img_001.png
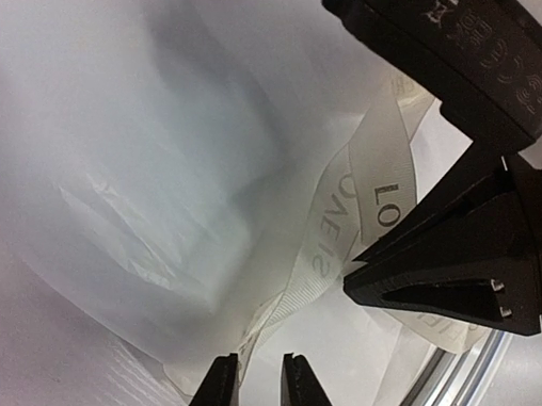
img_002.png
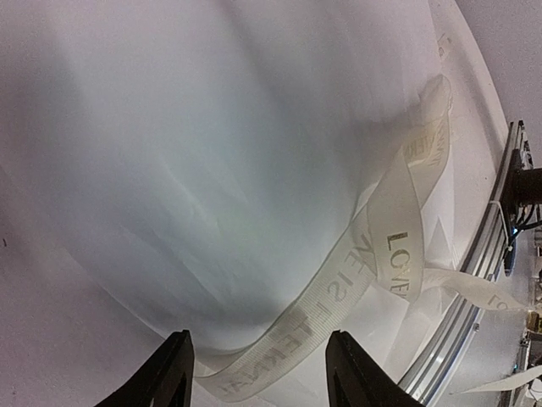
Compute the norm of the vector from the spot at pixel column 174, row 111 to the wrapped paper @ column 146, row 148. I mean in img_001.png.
0.8 in.
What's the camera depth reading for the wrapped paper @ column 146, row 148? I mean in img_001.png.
5.8 in.
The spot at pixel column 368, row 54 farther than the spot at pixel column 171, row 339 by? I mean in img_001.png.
2.6 in.
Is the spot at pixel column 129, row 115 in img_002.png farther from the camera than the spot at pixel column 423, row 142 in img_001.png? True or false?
False.
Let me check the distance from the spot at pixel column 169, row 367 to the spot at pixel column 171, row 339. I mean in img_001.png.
0.5 in.
